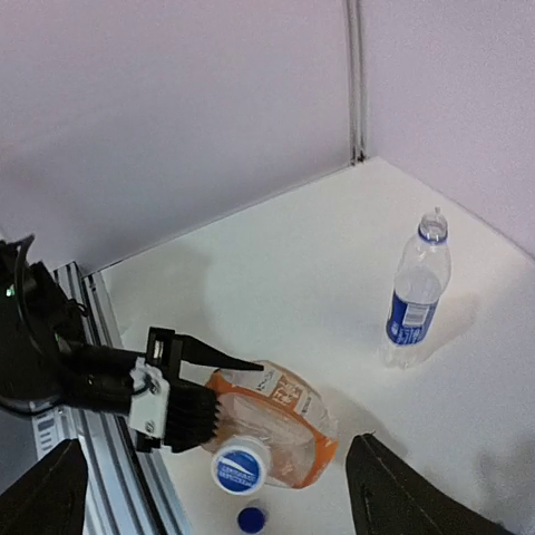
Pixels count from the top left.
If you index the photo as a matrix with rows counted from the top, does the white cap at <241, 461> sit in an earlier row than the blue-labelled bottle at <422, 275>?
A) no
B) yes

A) no

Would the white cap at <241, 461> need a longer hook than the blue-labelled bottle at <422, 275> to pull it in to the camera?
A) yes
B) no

B) no

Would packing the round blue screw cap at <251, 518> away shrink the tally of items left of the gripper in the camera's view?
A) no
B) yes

A) no

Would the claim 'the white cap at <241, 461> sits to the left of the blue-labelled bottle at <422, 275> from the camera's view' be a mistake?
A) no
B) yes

A) no

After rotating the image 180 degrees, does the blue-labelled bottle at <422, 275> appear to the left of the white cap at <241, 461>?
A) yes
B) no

A) yes

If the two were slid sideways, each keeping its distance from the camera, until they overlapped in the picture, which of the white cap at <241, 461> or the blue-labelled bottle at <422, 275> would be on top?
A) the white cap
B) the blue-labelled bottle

A) the white cap

